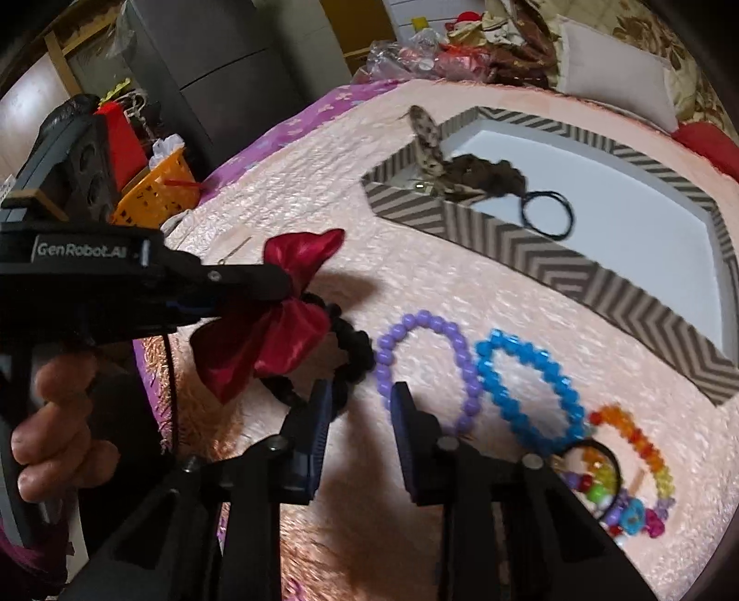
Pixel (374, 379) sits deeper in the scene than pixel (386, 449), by 0.024 m.
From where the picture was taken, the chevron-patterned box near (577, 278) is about 0.119 m away.
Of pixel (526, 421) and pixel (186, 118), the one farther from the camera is pixel (186, 118).
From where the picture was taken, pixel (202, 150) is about 0.984 m away.
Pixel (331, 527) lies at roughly 0.111 m from the camera.
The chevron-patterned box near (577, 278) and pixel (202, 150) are 1.400 m apart.
